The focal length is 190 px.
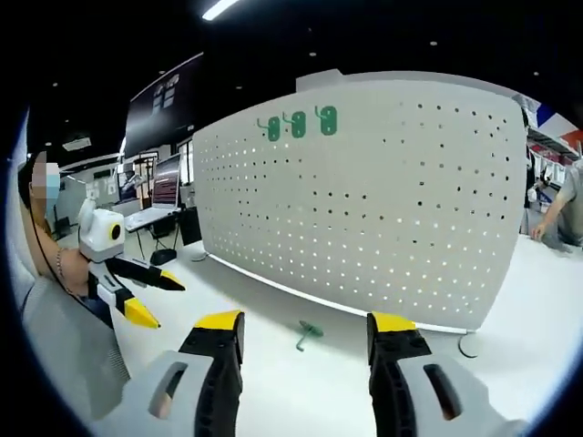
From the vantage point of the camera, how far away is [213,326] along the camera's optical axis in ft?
0.245

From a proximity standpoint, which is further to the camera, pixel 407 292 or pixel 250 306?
pixel 250 306

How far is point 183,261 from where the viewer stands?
500mm

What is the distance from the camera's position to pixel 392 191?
0.758 feet

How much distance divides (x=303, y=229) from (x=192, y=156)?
0.412 m

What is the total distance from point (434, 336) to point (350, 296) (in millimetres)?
170

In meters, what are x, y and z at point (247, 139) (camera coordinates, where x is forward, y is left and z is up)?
(0.340, 0.107, 0.165)

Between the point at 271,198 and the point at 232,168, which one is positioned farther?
the point at 232,168

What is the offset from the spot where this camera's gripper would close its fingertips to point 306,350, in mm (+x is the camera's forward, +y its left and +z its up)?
(109, 5, -129)

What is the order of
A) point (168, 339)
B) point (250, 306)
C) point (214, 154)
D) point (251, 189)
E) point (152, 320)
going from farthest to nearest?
point (214, 154), point (251, 189), point (250, 306), point (168, 339), point (152, 320)

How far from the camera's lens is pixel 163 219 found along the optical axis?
625mm

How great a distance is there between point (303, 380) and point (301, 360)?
0.035m

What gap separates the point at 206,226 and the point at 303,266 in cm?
32.9

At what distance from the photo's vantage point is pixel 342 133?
24.5 centimetres

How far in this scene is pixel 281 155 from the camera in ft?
1.011

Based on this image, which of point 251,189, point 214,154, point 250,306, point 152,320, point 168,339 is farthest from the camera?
point 214,154

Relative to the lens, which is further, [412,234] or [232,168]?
[232,168]

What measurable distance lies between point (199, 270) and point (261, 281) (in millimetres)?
189

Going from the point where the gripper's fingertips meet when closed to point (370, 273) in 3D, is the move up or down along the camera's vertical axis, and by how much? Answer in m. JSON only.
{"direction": "down", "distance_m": 0.021}

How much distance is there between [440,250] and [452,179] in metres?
0.096

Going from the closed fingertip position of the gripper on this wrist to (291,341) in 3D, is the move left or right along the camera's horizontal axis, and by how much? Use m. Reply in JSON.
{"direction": "left", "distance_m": 0.027}

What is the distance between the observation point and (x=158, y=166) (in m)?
0.790

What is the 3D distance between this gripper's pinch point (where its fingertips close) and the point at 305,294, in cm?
24.8

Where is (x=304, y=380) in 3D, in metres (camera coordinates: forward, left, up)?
(0.187, -0.003, -0.200)

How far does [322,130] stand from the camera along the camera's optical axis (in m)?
0.258

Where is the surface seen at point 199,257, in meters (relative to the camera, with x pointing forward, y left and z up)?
(0.534, 0.318, -0.103)

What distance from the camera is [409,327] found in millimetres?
76
